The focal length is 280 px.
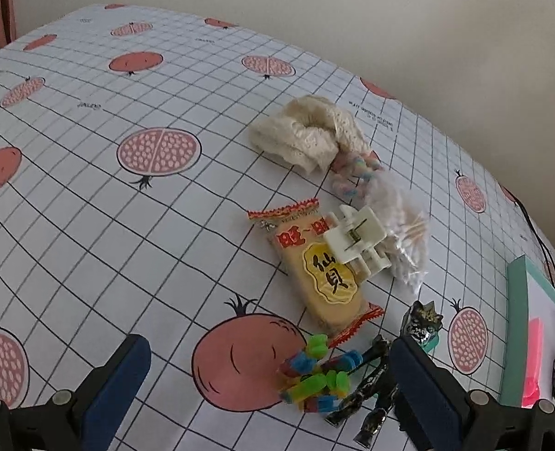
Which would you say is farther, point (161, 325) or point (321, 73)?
point (321, 73)

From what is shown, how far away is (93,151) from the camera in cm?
19.9

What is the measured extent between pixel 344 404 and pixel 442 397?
8.7cm

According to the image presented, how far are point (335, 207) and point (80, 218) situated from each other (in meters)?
0.199

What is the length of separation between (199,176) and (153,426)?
0.578 ft

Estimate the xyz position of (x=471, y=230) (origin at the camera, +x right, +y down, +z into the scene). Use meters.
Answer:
(0.233, -0.001, 0.282)

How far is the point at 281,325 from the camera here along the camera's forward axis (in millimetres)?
168

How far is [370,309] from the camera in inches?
6.53

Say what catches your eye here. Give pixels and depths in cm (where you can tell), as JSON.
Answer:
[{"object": "cream knitted cloth", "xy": [307, 133], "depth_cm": 21.2}, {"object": "pomegranate-print tablecloth", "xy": [86, 225], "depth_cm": 16.6}, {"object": "colourful block toy", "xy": [318, 375], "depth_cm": 12.3}, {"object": "rice cracker packet", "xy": [325, 276], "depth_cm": 16.5}, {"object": "tray", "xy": [519, 308]}]

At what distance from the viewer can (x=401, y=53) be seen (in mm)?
398

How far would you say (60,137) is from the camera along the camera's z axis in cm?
19.8

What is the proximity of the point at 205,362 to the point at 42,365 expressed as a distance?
10.7cm

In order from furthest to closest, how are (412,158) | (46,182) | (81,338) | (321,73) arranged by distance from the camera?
(321,73), (412,158), (46,182), (81,338)

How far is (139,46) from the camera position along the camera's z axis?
310 millimetres

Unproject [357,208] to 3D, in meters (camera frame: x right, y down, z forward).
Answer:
(0.069, -0.015, 0.238)

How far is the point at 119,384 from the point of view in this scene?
6.8 centimetres

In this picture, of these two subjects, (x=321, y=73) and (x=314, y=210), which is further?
(x=321, y=73)

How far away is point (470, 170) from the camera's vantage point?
1.179ft
